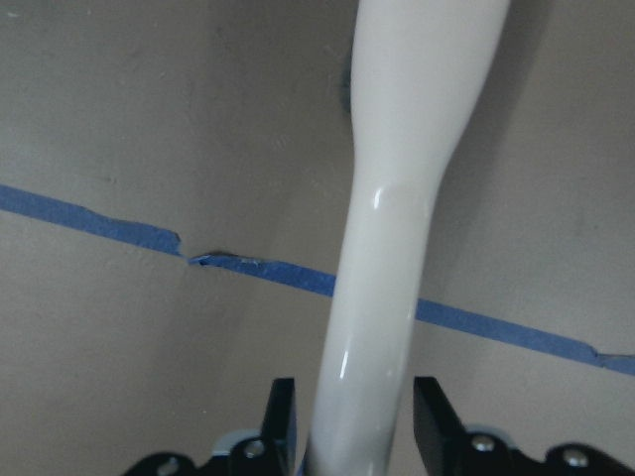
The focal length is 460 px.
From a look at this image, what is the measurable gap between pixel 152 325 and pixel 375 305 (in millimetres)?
115

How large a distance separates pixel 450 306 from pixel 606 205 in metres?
0.075

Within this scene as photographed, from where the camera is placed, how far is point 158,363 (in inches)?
7.99

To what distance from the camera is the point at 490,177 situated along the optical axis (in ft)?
0.599

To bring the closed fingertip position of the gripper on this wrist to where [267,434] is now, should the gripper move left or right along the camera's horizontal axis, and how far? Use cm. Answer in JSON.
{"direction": "left", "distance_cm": 2.6}

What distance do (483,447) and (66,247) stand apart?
166mm

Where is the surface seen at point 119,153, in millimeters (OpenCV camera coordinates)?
(-75, -33, 174)

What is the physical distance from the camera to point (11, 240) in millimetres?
183

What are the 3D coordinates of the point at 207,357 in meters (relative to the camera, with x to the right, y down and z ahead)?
(-0.049, 0.052, 0.203)

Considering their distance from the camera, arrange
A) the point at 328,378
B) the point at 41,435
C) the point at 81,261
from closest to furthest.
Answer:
the point at 328,378 < the point at 81,261 < the point at 41,435

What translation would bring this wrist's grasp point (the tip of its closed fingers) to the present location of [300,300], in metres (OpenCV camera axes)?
(-0.020, -0.032, 0.036)

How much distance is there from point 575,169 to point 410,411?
0.129 meters

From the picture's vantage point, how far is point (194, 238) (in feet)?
0.609

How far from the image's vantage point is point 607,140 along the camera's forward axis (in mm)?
180

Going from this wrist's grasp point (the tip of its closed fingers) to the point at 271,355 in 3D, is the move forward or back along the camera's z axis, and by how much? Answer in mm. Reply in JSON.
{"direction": "forward", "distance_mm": 44}

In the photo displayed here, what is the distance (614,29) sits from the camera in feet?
0.547

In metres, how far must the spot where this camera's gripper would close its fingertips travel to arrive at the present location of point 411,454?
0.086

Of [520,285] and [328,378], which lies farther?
[520,285]

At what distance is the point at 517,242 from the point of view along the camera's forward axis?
192 millimetres

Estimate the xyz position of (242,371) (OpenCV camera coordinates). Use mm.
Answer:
(-34, 59, 206)

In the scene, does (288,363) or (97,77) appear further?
(288,363)

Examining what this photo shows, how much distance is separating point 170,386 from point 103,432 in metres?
0.041

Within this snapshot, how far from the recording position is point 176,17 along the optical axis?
0.526ft

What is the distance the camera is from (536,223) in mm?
189

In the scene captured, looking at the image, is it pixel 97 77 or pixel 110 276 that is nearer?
pixel 97 77

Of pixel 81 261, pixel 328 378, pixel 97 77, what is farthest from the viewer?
pixel 81 261

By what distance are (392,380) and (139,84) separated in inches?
5.27
